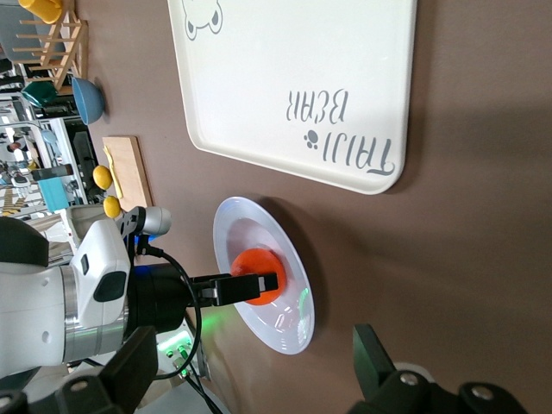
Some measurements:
I need to center on the plate @ column 282, row 323. Shift left or right? Answer in a sentence.

The plate @ column 282, row 323 is positioned to the gripper's right.

tcp to the plate @ column 282, row 323 along the approach axis, how far
I need it in inches. Answer in a sentence.

Counting only the direction the gripper points, the plate @ column 282, row 323 is ahead of the jaw tips by 10.7 inches.

